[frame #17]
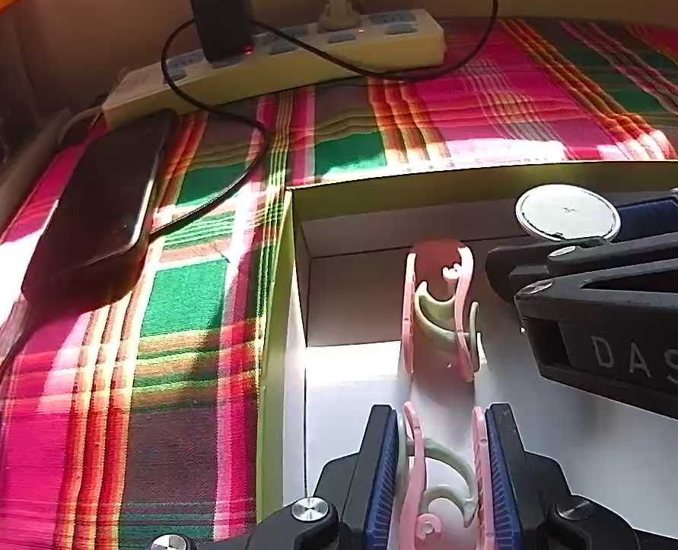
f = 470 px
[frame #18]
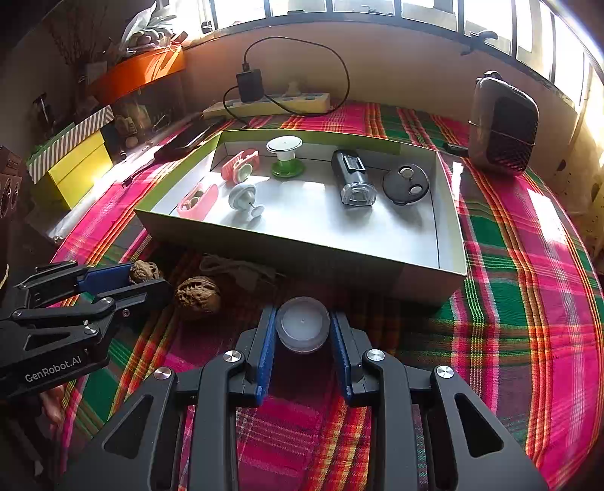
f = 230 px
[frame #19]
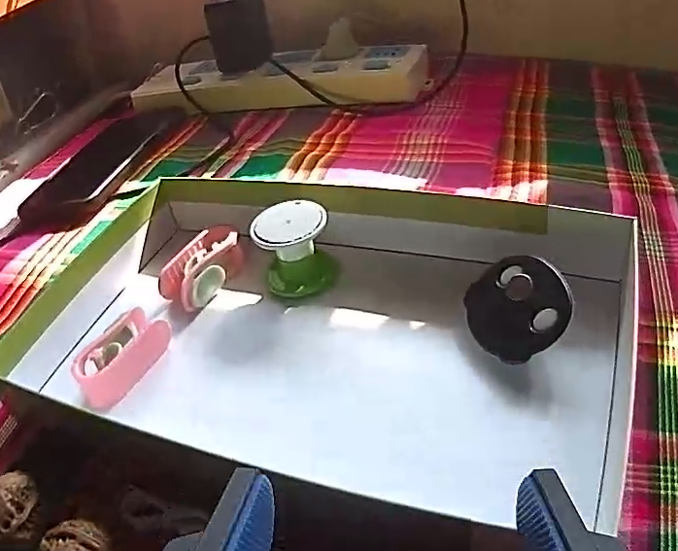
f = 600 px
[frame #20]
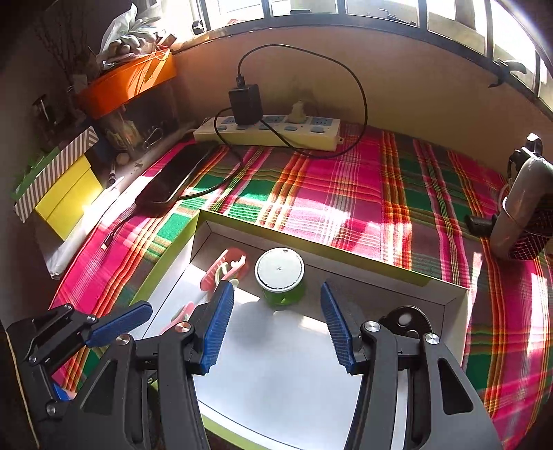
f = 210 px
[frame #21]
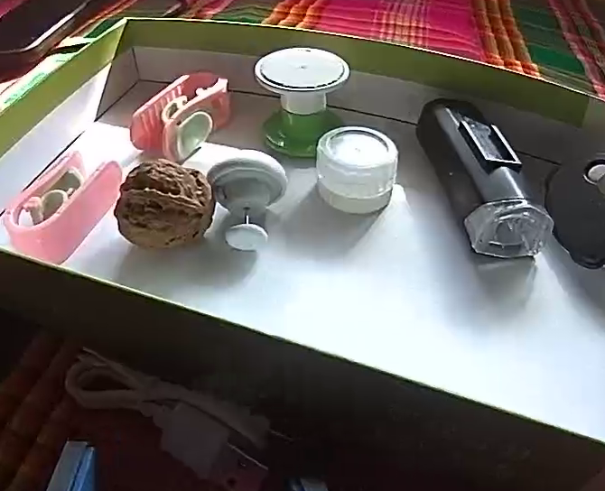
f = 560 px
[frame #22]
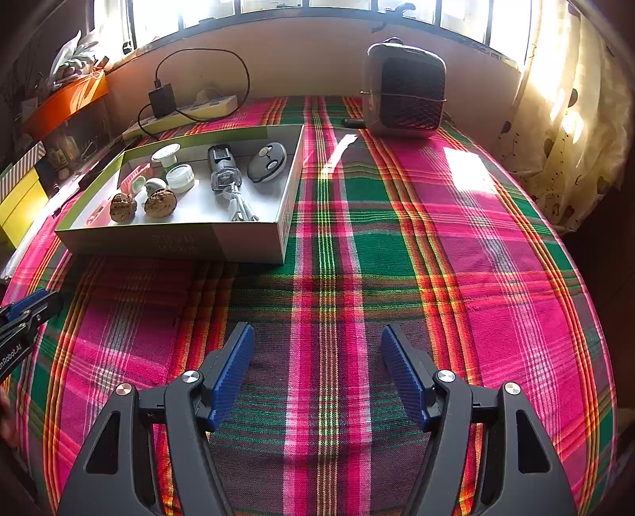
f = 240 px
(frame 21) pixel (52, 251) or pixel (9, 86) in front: pixel (52, 251)
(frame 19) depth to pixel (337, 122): 42.8 cm
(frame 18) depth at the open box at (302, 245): 11.9 cm
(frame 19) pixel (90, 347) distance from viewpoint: 24.0 cm
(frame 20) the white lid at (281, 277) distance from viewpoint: 14.0 cm
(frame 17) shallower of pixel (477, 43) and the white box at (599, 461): the white box at (599, 461)
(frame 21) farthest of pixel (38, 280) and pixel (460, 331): pixel (460, 331)
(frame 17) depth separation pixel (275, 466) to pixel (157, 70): 22.9 cm
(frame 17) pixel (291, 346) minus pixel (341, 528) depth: 6.7 cm
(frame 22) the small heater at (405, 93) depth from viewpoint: 22.8 cm
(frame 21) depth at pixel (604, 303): 16.3 cm
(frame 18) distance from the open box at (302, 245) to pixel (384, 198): 10.9 cm
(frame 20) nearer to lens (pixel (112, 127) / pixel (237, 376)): pixel (237, 376)
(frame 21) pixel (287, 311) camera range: 15.8 cm
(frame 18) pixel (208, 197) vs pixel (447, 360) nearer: pixel (447, 360)
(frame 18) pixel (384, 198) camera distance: 18.9 cm
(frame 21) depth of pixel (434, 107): 20.1 cm
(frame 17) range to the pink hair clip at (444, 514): 9.8 cm
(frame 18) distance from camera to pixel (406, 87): 36.1 cm
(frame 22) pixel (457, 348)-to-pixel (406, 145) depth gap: 15.6 cm
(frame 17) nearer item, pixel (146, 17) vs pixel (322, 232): pixel (322, 232)
